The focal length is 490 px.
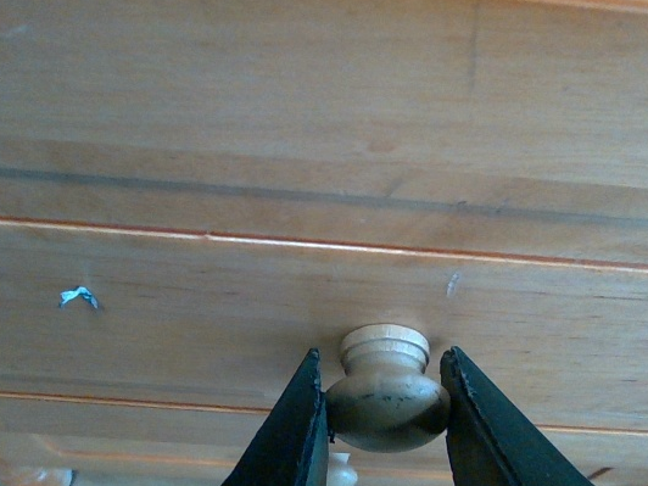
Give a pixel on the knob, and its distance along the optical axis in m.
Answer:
(387, 390), 0.084 m

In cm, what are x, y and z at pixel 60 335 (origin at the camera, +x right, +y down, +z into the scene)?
(-5.6, 2.0, 10.3)

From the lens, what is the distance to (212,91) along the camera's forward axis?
0.061 m

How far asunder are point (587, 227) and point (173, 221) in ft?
0.215

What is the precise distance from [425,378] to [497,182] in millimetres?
39

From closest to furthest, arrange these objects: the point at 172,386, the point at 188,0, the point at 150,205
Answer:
1. the point at 188,0
2. the point at 150,205
3. the point at 172,386

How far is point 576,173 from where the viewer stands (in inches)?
2.65

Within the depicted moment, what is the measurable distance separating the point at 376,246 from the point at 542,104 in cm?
3.3

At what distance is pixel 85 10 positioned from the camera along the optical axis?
0.056 meters

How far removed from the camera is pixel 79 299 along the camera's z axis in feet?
0.302

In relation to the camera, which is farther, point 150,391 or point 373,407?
point 150,391

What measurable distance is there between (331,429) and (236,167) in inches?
2.03

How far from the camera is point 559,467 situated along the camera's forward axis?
0.216 feet

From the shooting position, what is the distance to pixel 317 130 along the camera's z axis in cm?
6.5

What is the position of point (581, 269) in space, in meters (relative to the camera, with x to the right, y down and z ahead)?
(0.044, 0.005, 0.082)

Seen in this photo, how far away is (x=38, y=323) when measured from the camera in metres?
0.100

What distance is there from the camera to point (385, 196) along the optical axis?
7.2cm

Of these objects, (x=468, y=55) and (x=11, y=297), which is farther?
(x=11, y=297)
